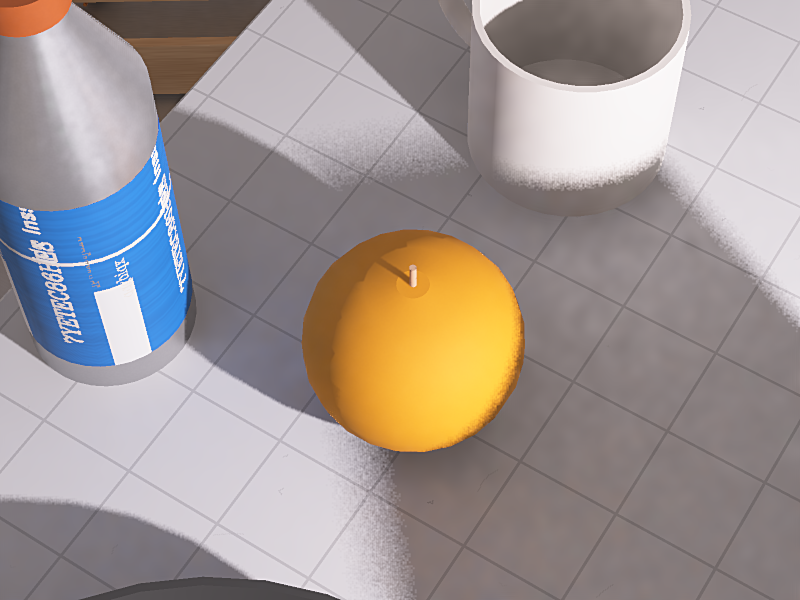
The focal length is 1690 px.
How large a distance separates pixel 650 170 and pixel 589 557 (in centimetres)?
16.9

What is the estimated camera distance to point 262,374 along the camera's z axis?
64.9 cm

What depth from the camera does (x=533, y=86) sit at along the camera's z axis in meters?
0.627

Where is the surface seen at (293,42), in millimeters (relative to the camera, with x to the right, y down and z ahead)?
(-47, -113, 740)

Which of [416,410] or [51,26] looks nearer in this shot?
[51,26]

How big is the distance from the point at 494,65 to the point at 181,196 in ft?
0.481

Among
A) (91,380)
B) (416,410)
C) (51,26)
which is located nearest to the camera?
(51,26)

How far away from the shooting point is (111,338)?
2.031 feet

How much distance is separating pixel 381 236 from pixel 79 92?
0.130 m

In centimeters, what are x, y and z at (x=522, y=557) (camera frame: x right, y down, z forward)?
(4.4, 9.3, 60.7)

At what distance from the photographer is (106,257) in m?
0.578

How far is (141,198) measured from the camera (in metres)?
0.569

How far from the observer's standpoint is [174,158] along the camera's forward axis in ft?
2.318

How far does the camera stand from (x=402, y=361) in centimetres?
57.4

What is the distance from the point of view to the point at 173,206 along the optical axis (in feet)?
1.978

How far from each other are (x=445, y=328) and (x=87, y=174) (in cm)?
13.1

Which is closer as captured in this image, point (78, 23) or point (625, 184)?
point (78, 23)

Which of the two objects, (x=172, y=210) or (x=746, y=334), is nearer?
(x=172, y=210)

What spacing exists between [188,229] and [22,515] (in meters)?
0.138

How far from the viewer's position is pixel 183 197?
695 millimetres

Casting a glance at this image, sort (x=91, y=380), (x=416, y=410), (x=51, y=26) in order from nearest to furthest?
(x=51, y=26), (x=416, y=410), (x=91, y=380)

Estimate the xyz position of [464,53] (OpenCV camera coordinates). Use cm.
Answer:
(2.8, -10.8, 73.6)

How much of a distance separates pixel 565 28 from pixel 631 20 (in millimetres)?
31
